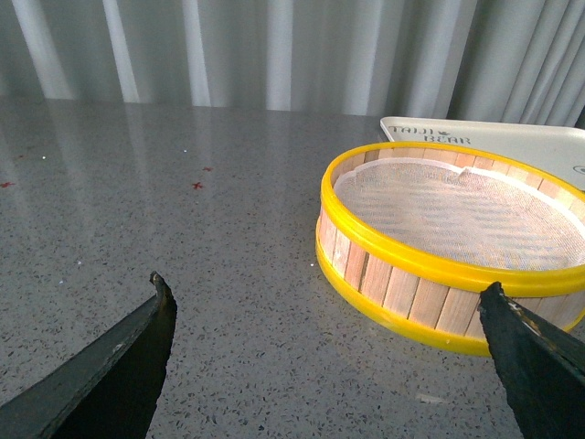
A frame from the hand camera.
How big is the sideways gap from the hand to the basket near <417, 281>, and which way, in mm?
right by 69 mm
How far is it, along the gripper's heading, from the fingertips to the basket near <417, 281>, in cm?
10.1 cm
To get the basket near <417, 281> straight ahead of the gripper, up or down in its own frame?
down
